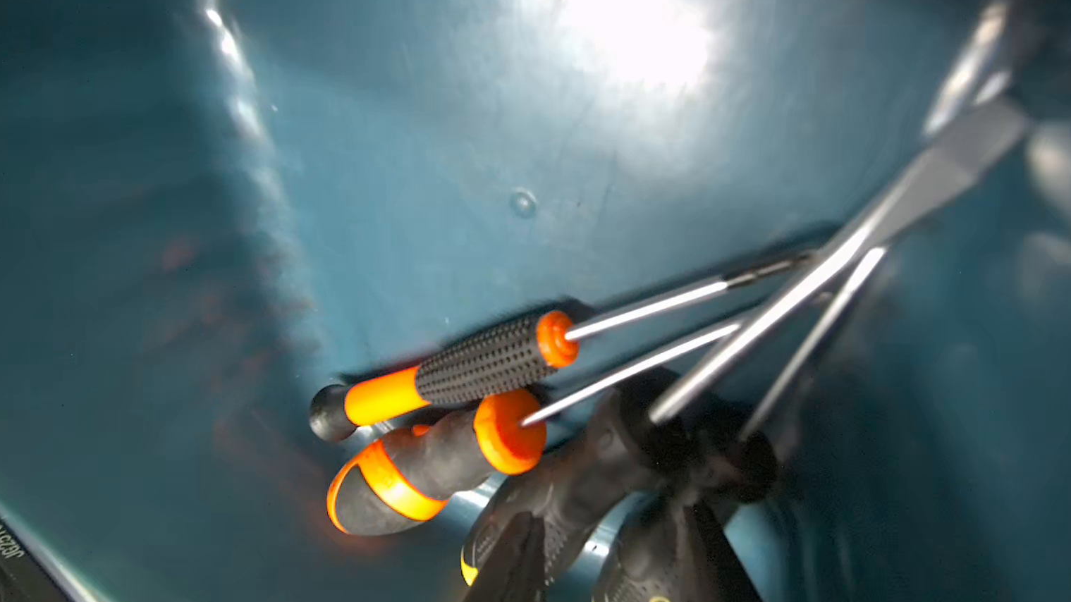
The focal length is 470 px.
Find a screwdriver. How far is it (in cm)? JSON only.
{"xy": [393, 486], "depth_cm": 12.8}
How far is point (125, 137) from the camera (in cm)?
8.4
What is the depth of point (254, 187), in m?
0.102
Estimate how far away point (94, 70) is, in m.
0.076
